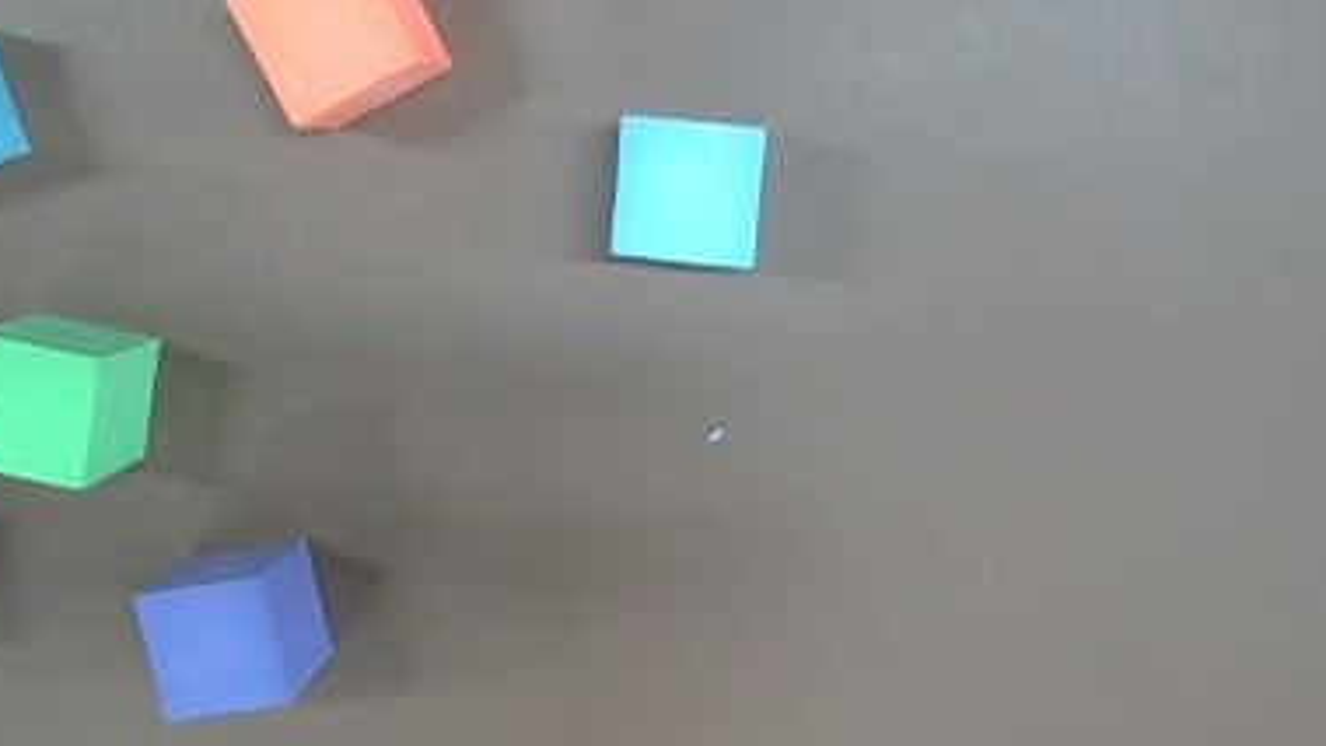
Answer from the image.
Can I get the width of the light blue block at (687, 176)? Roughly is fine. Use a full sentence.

To fit around the light blue block at (687, 176), the fingers should spread 6 cm.

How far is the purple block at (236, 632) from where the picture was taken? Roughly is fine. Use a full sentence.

From the viewpoint of this photo, the purple block at (236, 632) is 59 cm away.

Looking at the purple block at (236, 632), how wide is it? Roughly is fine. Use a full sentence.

The estimated width of the purple block at (236, 632) is 8 cm.

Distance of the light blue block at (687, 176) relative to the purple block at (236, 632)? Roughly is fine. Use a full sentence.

A straight line from the purple block at (236, 632) to the light blue block at (687, 176) would be 28 cm long.

